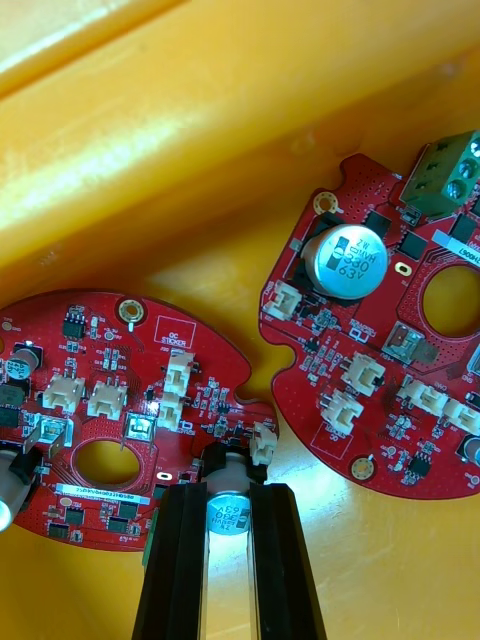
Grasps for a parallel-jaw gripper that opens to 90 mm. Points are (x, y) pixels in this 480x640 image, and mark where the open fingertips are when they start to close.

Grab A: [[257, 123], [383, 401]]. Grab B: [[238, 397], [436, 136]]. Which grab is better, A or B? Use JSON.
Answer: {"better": "B", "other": "blocked"}

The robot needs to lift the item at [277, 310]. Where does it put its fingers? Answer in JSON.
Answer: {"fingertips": [[207, 225], [434, 305]]}

